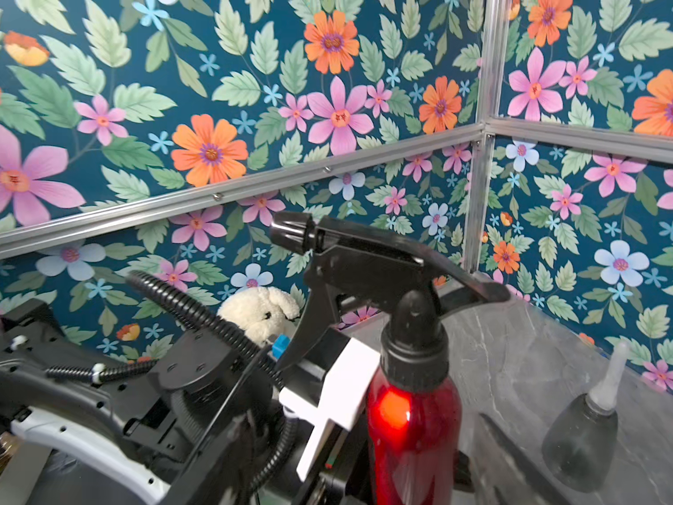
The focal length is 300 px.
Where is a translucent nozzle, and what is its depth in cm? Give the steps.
Position in the image: (609, 375)
Edge pixels: (599, 407), (617, 345)
Size in pixels = √((617 - 599)² + (407 - 345)²) = 65 px
True size ≈ 8.0 cm
Distance from the camera = focal length × true size / size in pixels = 300 × 8.0 / 65 = 36.9 cm
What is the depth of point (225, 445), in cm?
7.7
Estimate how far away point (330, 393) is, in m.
0.152
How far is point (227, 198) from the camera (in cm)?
52.2
